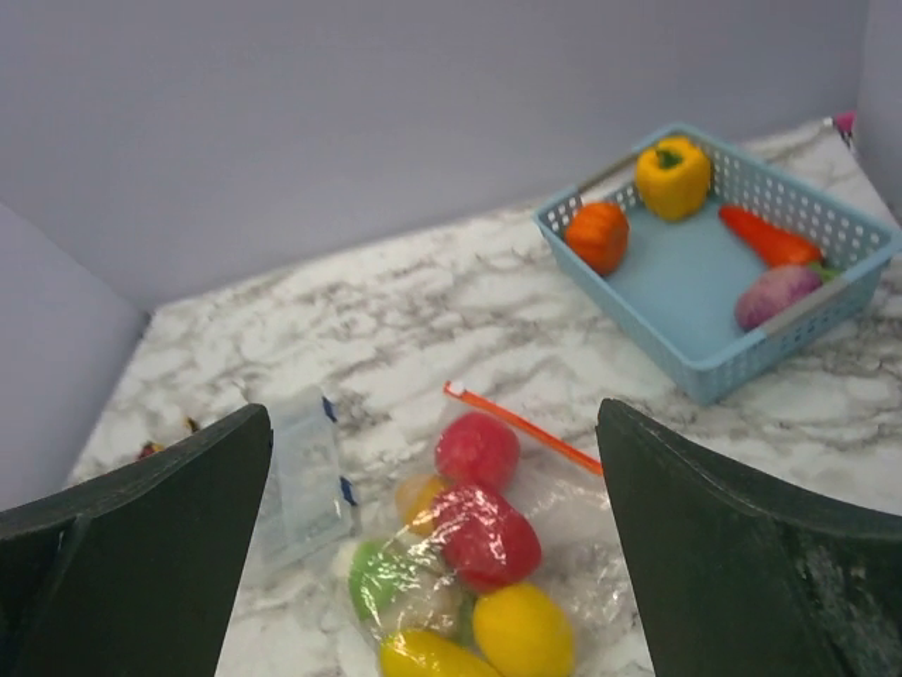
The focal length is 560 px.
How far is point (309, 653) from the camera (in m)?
0.52
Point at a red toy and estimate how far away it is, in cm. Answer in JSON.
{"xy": [477, 450], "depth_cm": 49.1}
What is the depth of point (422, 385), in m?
0.67
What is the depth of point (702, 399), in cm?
50.2
